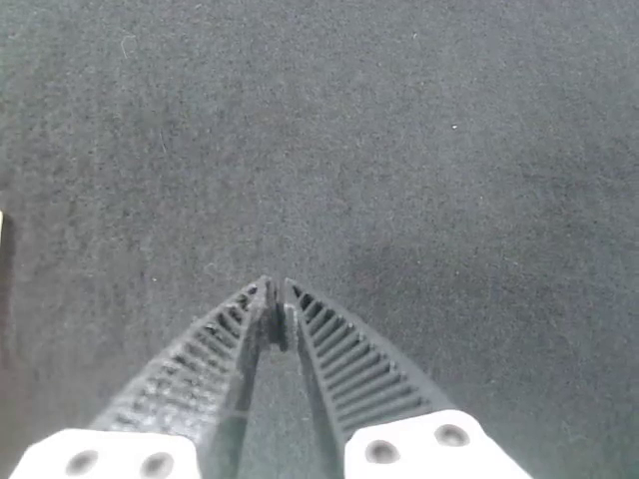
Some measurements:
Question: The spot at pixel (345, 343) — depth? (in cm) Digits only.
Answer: 10.4

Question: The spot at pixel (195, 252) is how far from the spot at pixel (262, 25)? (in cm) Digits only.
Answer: 10.5

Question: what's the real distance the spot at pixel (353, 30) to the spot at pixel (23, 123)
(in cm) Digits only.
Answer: 14.5

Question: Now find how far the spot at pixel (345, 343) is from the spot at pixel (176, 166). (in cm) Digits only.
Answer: 11.4

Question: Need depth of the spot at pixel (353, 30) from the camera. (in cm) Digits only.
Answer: 19.8

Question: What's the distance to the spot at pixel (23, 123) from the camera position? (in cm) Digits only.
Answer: 19.0

